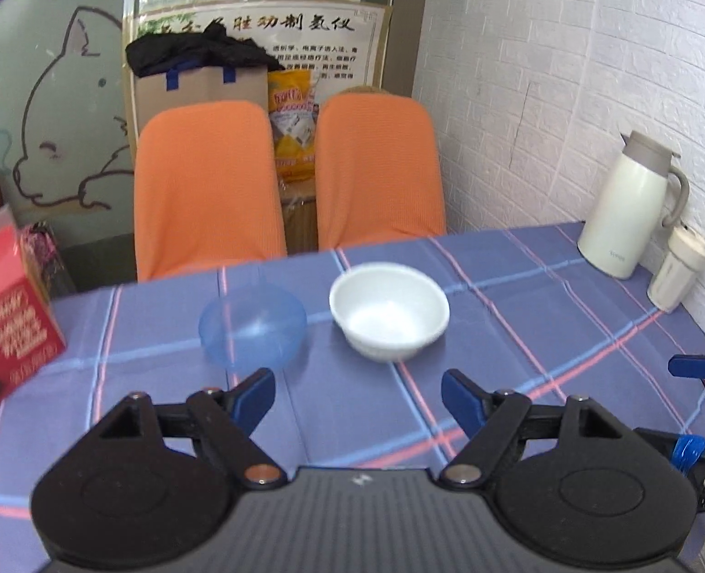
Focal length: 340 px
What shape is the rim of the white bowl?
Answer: The rim of the white bowl is round.
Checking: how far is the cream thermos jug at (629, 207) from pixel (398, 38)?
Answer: around 103.2 cm
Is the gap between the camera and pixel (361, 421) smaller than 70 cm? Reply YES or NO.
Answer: YES
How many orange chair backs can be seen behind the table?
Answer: Two
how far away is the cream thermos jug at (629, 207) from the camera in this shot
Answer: around 40.4 cm
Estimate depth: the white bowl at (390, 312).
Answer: around 35.8 cm
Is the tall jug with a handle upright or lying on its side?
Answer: Upright
